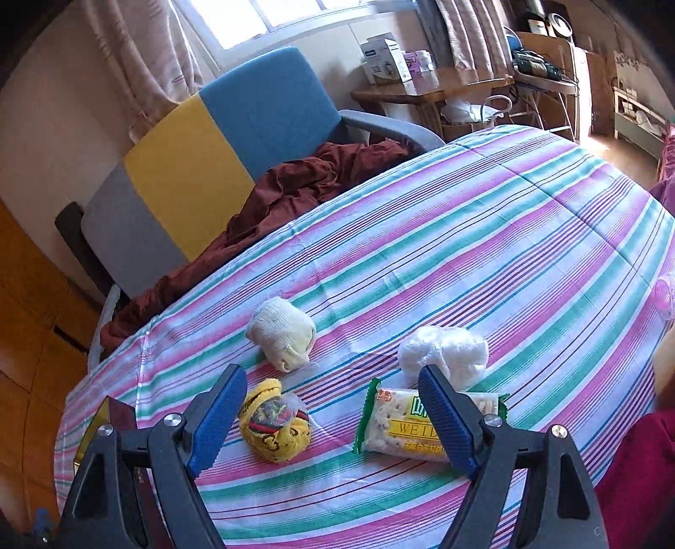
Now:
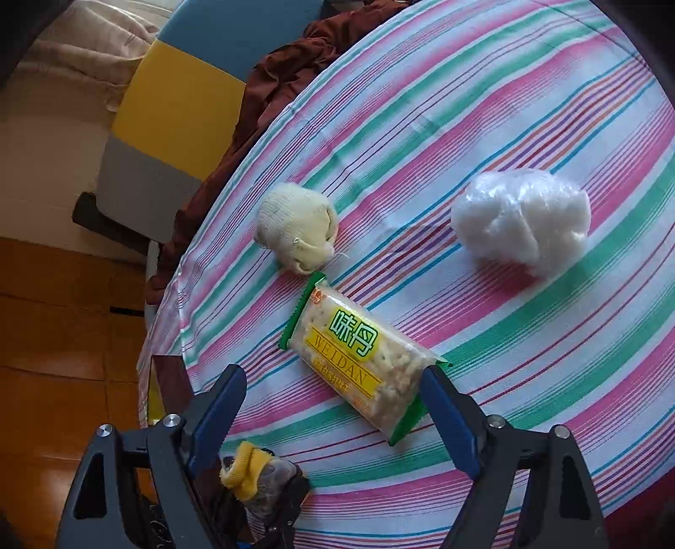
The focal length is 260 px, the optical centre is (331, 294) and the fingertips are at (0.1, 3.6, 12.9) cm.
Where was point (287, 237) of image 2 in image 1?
[281, 342]
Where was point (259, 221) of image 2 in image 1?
[257, 322]
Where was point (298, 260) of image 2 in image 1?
[284, 361]
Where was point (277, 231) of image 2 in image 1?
[273, 335]
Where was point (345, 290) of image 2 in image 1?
[313, 388]
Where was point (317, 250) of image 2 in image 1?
[299, 356]
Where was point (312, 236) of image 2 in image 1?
[298, 346]
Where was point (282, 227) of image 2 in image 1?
[279, 334]
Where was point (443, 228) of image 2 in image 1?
[390, 357]
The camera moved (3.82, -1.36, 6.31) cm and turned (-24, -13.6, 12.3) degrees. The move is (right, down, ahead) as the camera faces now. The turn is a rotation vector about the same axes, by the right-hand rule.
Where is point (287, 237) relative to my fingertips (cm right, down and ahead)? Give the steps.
Match in image 1: (281, 342)
Lens distortion: small
Corrected for the turn = (281, 342) rotated by (24, 13.6, -12.3) degrees = (343, 235)
Shift in x = 343 - 287 = 56 px
Pixels from centre = 343 - 331 = 12 px
Depth = (focal length · move right - pixels from centre · move ahead) / shift = (260 · 3.82 - 12 · 6.31) / 56 = (993.2 - 75.72) / 56 = 917.48 / 56 = 16.4 cm
Right of the camera = (x - centre x) · depth / focal length = (287 - 331) · 16.4 / 260 = -2.8 cm
Down from the camera = (y - centre y) · depth / focal length = (237 - 294) · 16.4 / 260 = -3.6 cm
From the fingertips = (right, down, depth) - fingertips = (-2.8, -3.6, 16.4) - (0.1, 3.6, 12.9) = (-2.9, -7.2, 3.5) cm
If I closed now, would that point be between the fingertips? no
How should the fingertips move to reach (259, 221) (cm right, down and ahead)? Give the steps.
Match in image 1: (257, 322)
Lens distortion: small
Corrected for the turn = (257, 322) rotated by (24, 13.6, -12.3) degrees = (315, 220)
Shift in x = 315 - 259 = 56 px
Pixels from centre = 315 - 331 = -16 px
Depth = (focal length · move right - pixels from centre · move ahead) / shift = (260 · 3.82 - (-16) · 6.31) / 56 = (993.2 - (-100.96)) / 56 = 1094.16 / 56 = 19.5 cm
Right of the camera ≈ -5.7 cm
Down from the camera ≈ -5.8 cm
From the fingertips = (right, down, depth) - fingertips = (-5.7, -5.8, 19.5) - (0.1, 3.6, 12.9) = (-5.8, -9.4, 6.6) cm
If I closed now, would that point be between the fingertips? no
